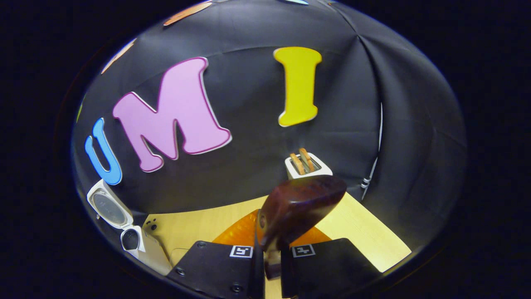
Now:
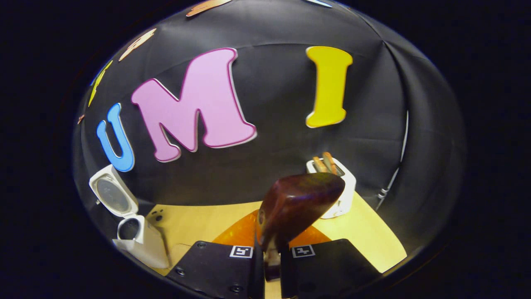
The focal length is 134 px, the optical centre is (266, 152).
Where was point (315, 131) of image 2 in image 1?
[289, 129]
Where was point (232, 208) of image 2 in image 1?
[220, 210]
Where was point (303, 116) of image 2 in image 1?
[275, 116]
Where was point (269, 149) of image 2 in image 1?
[246, 150]
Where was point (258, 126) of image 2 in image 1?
[232, 130]
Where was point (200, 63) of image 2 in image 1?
[173, 74]
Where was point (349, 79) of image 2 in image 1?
[319, 77]
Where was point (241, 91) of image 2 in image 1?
[214, 99]
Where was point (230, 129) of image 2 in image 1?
[207, 135]
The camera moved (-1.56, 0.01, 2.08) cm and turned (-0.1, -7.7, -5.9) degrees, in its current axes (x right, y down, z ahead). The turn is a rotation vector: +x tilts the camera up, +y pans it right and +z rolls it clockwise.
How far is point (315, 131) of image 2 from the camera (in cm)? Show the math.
Same point in image 1: (289, 129)
Lens distortion: small
Without the rotation = (289, 129) rotated by (0.1, 7.7, 5.9) degrees = (310, 131)
Parallax in x = 310 - 315 = -5 px, too small to triangulate
Depth ≈ 38.8 cm
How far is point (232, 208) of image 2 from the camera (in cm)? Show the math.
Same point in image 1: (220, 210)
Lens distortion: too large to triangulate
Depth ≈ 55.2 cm
